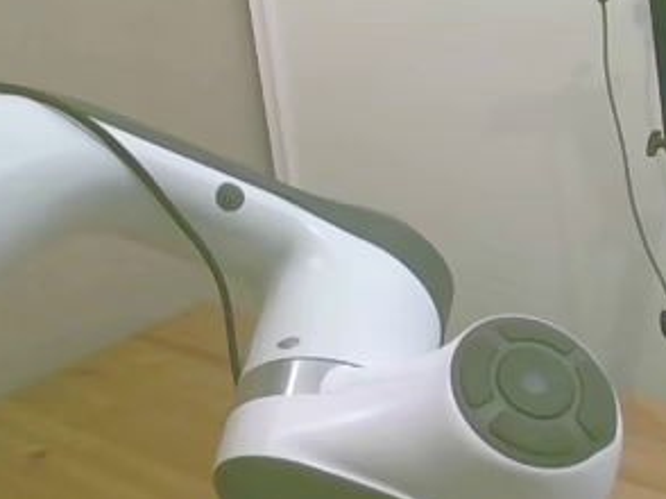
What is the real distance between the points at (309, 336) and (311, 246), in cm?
5.2
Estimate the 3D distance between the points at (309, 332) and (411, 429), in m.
0.076
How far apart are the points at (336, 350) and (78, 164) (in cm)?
14.1
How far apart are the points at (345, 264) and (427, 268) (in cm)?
4.5
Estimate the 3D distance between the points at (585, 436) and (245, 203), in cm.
19.0
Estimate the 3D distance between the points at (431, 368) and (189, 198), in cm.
14.2
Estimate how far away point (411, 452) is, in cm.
35.9
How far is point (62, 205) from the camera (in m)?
0.380
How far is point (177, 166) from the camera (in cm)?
41.9
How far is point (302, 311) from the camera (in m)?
0.423
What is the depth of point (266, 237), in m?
0.442
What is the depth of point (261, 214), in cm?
43.7
